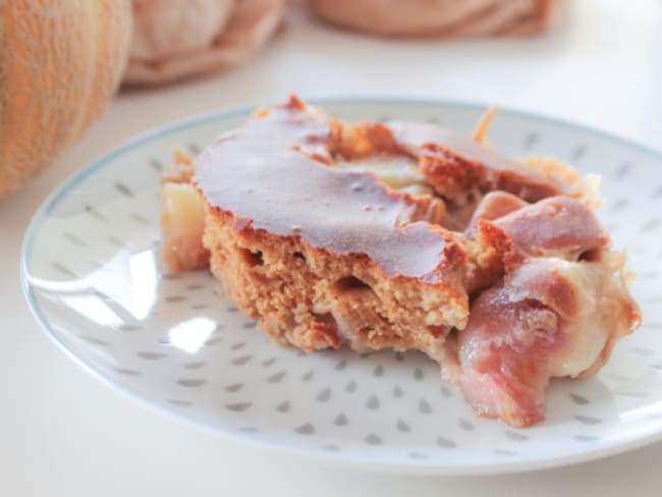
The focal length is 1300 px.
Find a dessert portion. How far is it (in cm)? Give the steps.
Position in the image: (406, 252)
Opposite edges: (166, 178), (639, 317)
Apparent size = sqrt((639 - 166)^2 + (317 - 178)^2) = 493 px
Actual size ≈ 12.5 cm
Depth = focal length * actual size / apparent size = 1300 * 12.5 / 493 = 33.0 cm
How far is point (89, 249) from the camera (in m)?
0.364
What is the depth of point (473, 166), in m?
0.355
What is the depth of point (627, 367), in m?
0.327
